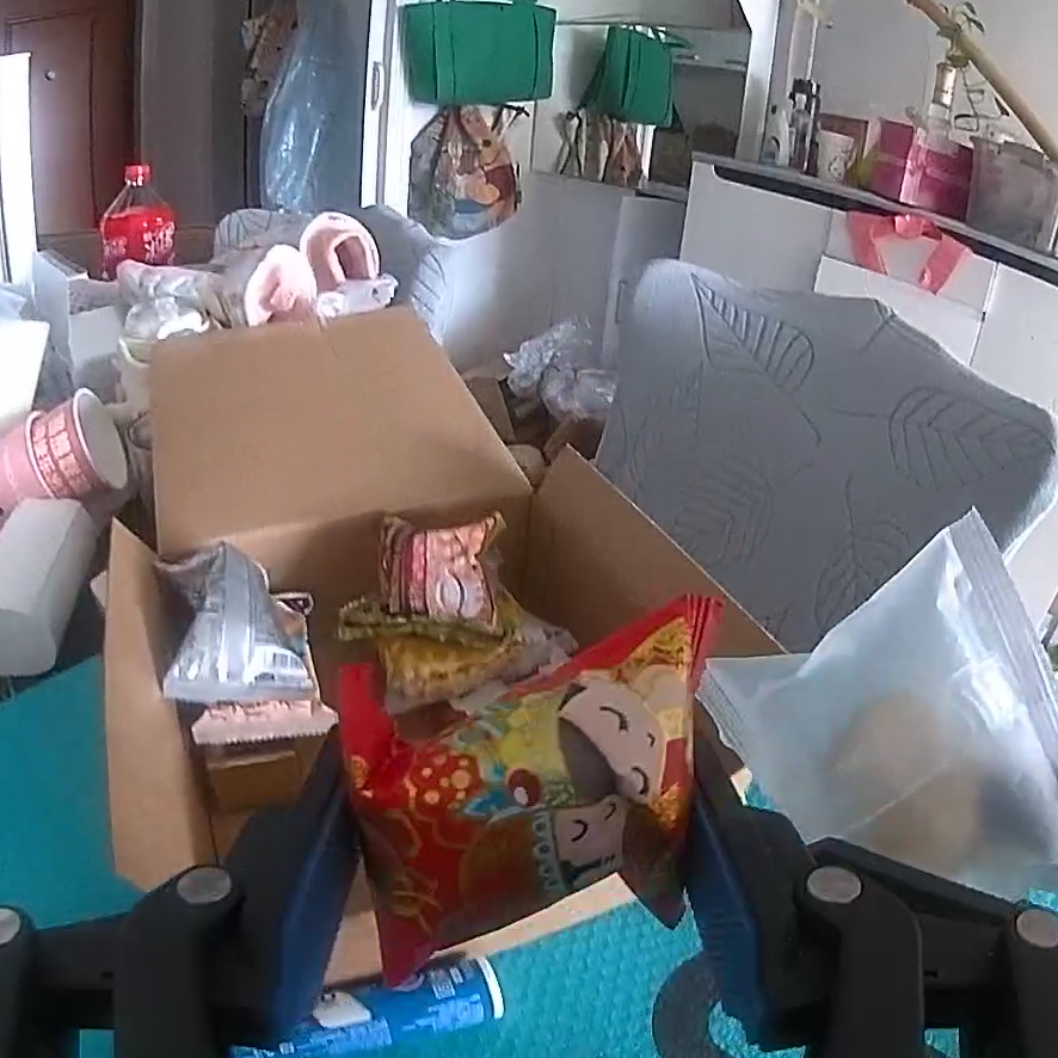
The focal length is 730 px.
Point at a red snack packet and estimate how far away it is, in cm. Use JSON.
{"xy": [563, 788], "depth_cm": 9.1}
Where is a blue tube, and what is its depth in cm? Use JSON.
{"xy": [357, 1020], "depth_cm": 23.6}
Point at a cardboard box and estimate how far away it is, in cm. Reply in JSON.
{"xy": [290, 432], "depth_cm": 46.1}
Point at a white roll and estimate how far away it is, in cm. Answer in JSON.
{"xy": [12, 615], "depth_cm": 37.8}
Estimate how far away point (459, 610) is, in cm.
37.0
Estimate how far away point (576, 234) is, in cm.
220.4
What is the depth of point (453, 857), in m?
0.09
